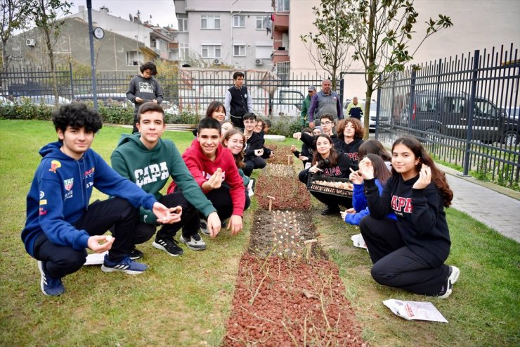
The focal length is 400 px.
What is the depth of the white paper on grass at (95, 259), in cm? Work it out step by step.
Endpoints: (83, 265), (107, 251)
Real size ≈ 24.7 cm
Apparent size = √((107 − 83)² + (265 − 251)²) = 28 px
Distance = focal length × real size / apparent size = 400 × 24.7 / 28 = 352.9 cm
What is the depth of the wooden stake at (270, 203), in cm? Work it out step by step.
Endpoints: (269, 195), (270, 211)
Real size ≈ 23.4 cm
Apparent size = √((270 − 269)² + (211 − 195)²) = 16 px
Distance = focal length × real size / apparent size = 400 × 23.4 / 16 = 585.0 cm
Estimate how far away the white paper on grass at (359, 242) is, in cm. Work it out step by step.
Endpoints: (359, 233), (366, 250)
Real size ≈ 19.6 cm
Apparent size = √((366 − 359)² + (250 − 233)²) = 18 px
Distance = focal length × real size / apparent size = 400 × 19.6 / 18 = 435.6 cm
